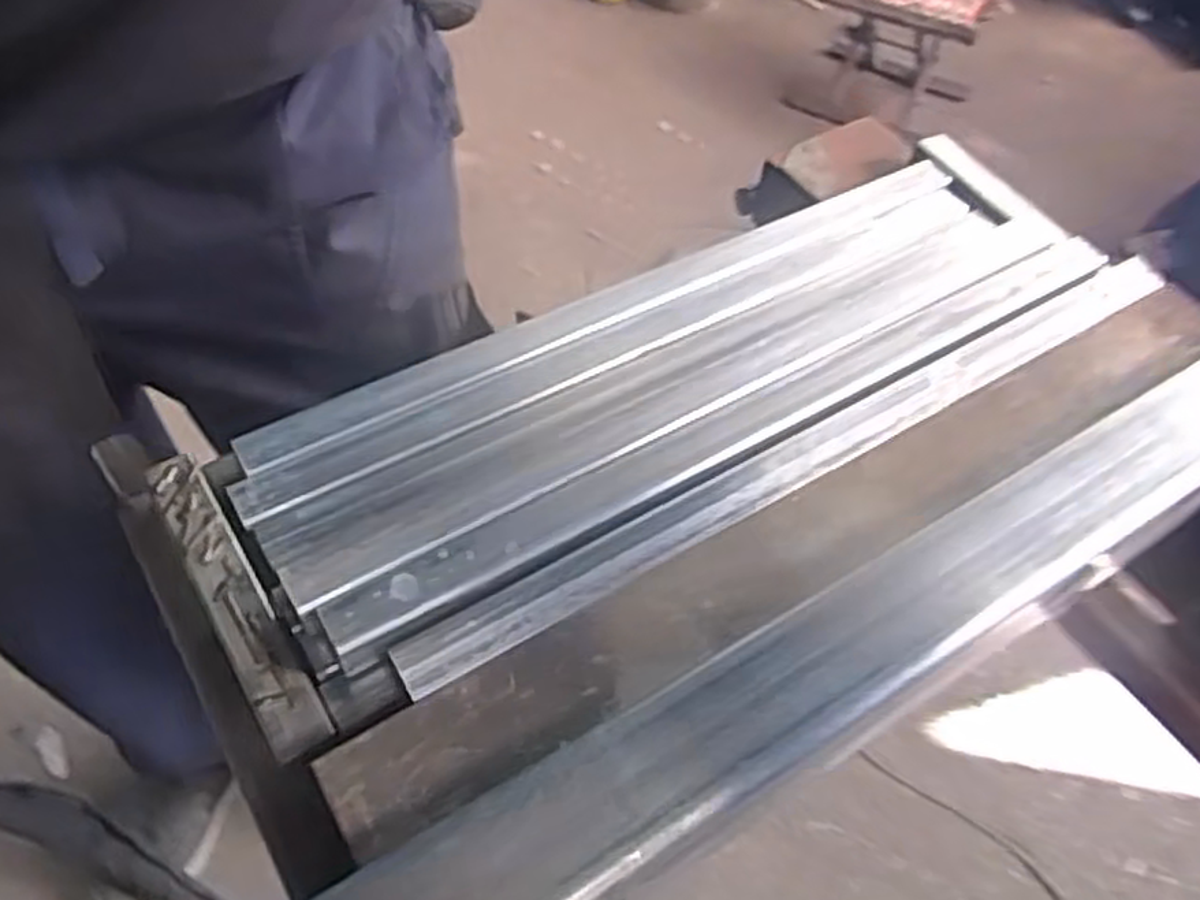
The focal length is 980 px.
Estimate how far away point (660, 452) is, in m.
0.377
